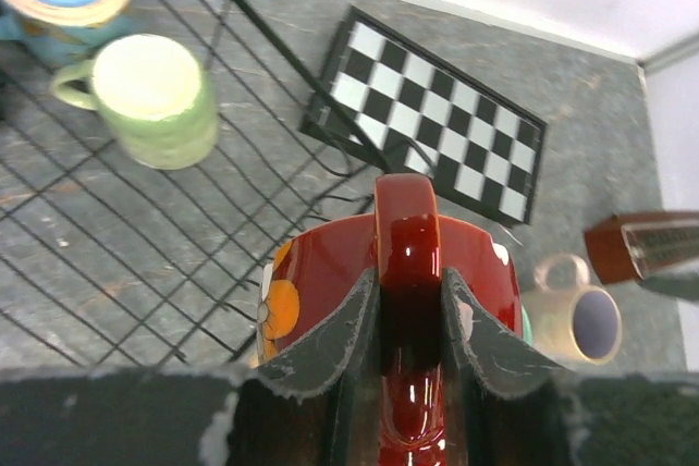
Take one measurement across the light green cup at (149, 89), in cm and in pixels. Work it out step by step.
Physical size ≈ 8.6 cm
Edges: (114, 135), (184, 47)
Size in the image = √((184 − 114)² + (135 − 47)²) = 112 px
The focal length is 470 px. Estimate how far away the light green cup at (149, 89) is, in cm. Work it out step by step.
Depth = focal length × physical size ÷ size in the image = 470 × 8.6 ÷ 112 = 36.1 cm
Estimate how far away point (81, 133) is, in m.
0.424
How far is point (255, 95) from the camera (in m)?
0.469
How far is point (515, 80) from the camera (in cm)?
71.0
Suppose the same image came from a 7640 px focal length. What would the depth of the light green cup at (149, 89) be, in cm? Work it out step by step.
Depth = focal length × physical size ÷ size in the image = 7640 × 8.6 ÷ 112 = 586.6 cm
